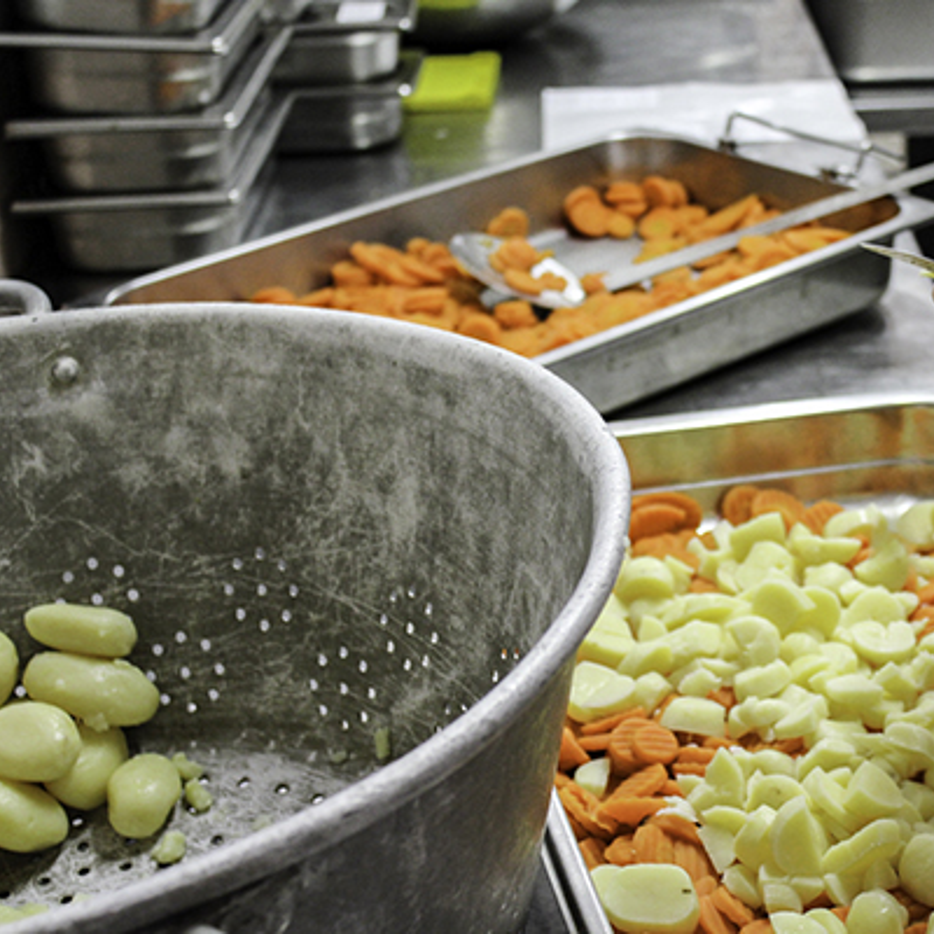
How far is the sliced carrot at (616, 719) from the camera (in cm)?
106.0
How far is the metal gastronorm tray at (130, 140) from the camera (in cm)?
167.7
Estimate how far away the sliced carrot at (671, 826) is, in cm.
95.3
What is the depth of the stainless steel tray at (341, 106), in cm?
222.7
